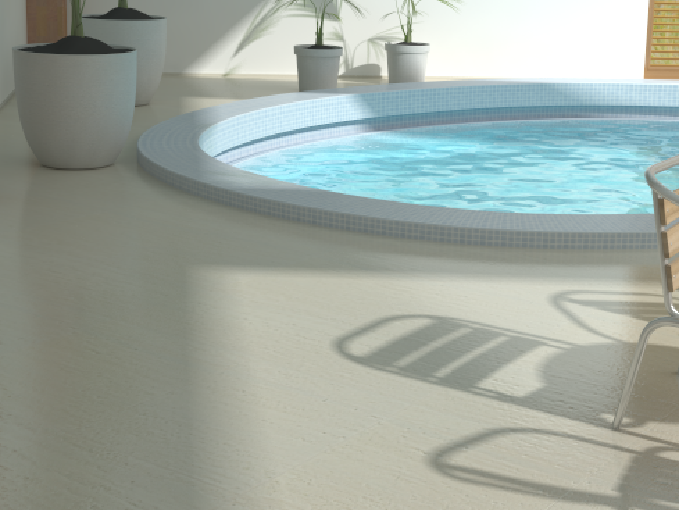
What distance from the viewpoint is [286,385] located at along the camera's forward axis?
3.76 meters

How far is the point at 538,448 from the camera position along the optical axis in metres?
3.33

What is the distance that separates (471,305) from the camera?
15.0ft

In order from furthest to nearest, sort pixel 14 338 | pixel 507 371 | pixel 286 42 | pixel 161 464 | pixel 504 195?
pixel 286 42
pixel 504 195
pixel 14 338
pixel 507 371
pixel 161 464

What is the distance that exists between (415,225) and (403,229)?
63mm

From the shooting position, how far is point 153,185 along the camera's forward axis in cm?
653

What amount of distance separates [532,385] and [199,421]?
3.35ft

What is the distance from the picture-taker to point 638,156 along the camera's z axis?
919cm

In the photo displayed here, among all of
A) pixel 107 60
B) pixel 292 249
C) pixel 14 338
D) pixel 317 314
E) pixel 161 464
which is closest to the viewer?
pixel 161 464

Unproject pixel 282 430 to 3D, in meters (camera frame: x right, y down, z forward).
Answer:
(-0.15, 0.48, 3.44)

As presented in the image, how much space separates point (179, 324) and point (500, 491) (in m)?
1.60

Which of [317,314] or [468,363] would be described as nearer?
[468,363]

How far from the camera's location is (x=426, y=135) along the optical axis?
989 cm

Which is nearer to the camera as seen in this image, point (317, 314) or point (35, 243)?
point (317, 314)

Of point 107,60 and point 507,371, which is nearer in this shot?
point 507,371

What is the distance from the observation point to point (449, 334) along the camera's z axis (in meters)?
4.25

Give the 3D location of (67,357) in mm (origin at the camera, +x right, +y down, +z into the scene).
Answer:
(-847, 318, 3980)

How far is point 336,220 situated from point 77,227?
1156 mm

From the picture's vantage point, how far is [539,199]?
7618 millimetres

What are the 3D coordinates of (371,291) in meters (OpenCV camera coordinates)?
(0.12, 0.14, 4.73)

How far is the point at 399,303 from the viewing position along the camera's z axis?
4.58 meters

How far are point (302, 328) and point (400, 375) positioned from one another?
55 centimetres

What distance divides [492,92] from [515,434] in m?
7.44
